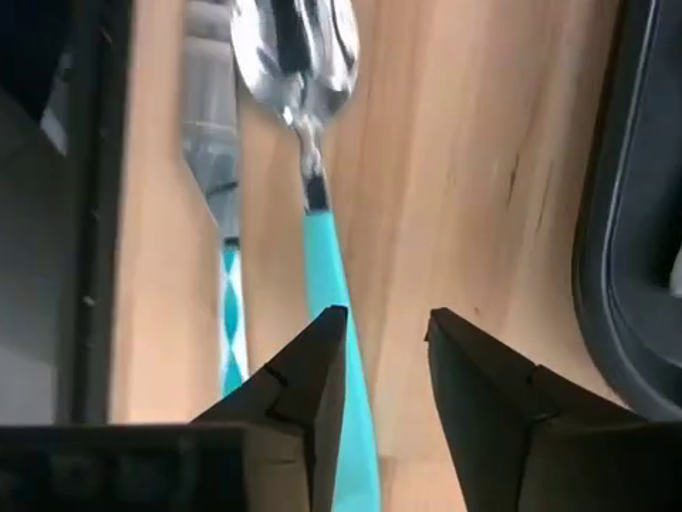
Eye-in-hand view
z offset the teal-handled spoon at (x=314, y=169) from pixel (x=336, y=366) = 3.1 inches
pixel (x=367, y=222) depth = 6.7 inches
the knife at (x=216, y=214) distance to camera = 6.5 inches
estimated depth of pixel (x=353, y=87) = 6.2 inches
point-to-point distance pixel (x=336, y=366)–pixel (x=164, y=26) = 5.5 inches
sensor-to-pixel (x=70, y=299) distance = 6.8 inches
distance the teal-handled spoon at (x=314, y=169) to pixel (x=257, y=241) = 1.3 inches
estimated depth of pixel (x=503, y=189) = 6.4 inches
